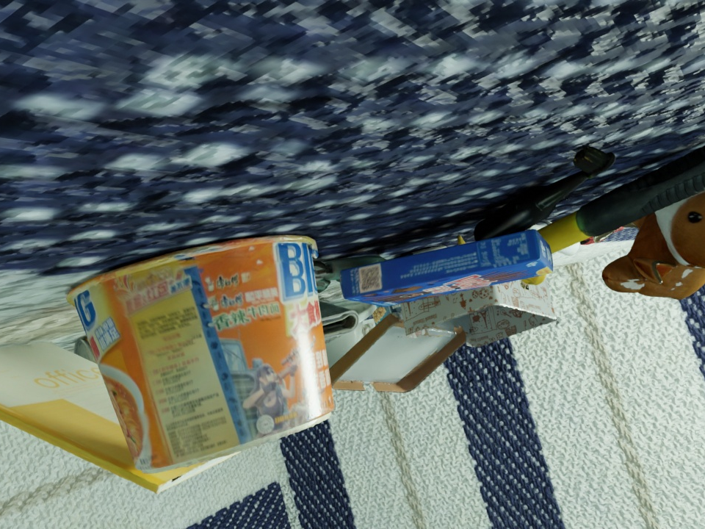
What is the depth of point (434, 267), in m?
0.529
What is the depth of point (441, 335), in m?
0.799
